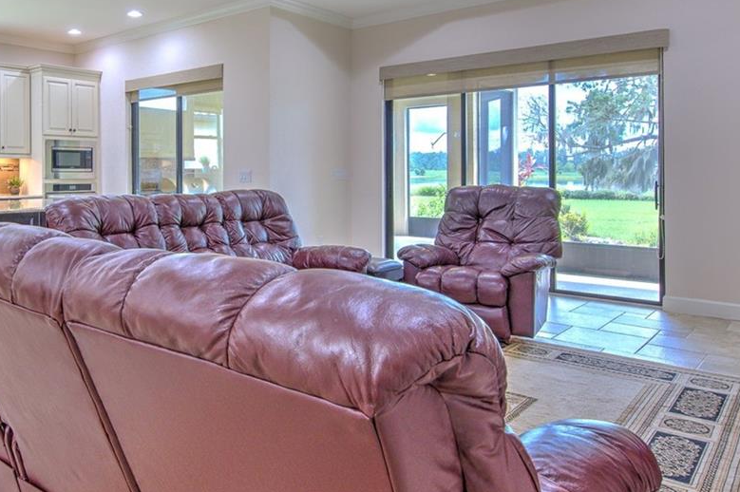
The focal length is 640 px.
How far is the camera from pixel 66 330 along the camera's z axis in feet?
3.45

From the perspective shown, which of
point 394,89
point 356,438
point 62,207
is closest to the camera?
point 356,438

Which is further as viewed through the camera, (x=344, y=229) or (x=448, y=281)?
(x=344, y=229)

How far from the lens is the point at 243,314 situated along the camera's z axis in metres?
0.82

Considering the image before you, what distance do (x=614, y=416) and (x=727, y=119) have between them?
3199 mm

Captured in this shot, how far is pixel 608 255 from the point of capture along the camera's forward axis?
6615 millimetres

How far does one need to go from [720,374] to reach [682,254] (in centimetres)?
184

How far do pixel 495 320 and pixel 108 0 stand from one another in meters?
4.60

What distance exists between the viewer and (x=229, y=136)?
645 centimetres

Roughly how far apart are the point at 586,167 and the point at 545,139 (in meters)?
0.43

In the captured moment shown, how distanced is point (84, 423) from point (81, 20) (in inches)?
262

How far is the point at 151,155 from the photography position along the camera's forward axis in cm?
746

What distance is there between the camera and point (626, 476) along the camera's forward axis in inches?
56.3

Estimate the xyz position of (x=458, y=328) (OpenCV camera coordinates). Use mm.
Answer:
(89, 90, 780)

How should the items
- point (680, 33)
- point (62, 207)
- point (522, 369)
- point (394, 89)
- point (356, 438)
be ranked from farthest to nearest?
1. point (394, 89)
2. point (680, 33)
3. point (522, 369)
4. point (62, 207)
5. point (356, 438)

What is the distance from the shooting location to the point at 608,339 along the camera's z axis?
4.91 m

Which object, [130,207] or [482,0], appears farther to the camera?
[482,0]

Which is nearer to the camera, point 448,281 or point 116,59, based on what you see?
point 448,281

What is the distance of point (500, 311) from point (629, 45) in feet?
9.04

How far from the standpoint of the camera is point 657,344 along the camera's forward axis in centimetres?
484

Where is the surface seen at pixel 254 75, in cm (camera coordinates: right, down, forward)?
(-117, -171, 617)

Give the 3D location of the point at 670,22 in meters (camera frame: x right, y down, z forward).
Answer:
(2.29, -1.82, 5.69)

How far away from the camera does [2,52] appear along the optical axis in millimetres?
7046
